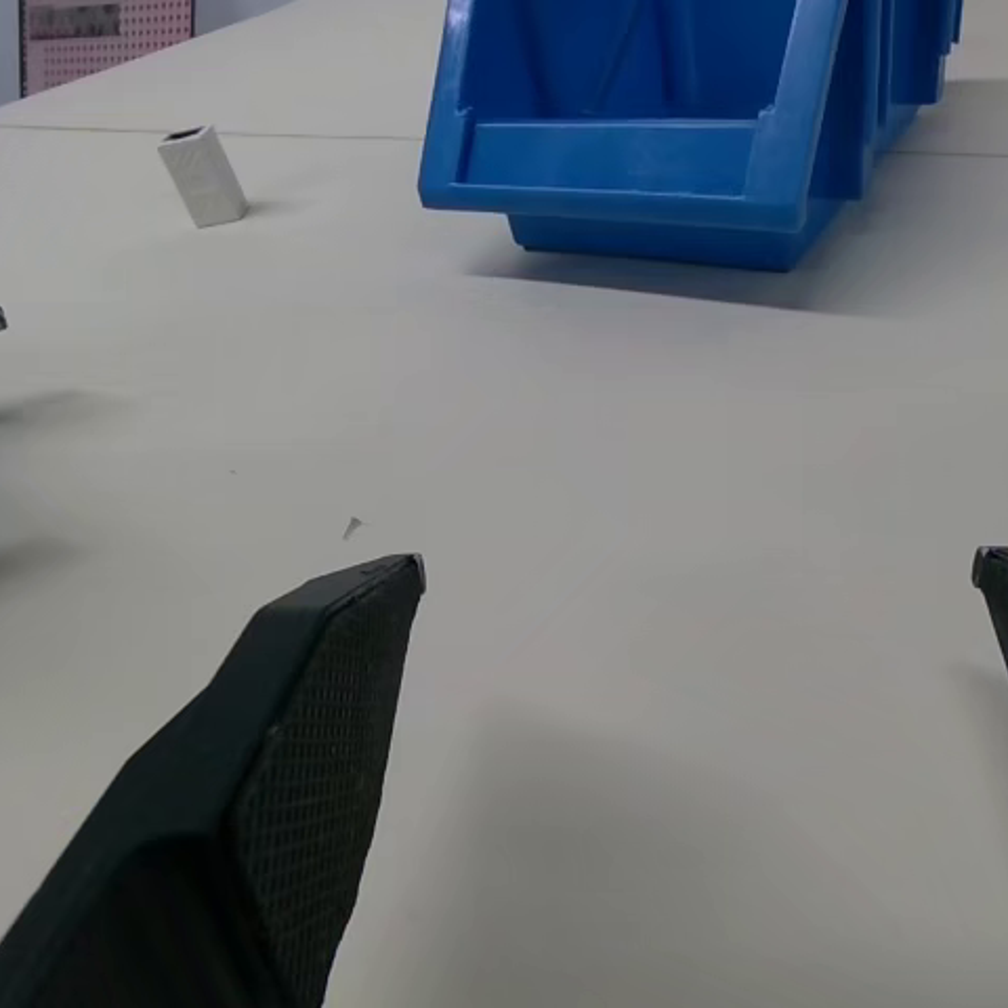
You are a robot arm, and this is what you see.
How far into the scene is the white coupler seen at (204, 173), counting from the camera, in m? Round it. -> 0.32
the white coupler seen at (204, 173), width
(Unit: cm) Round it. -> 2
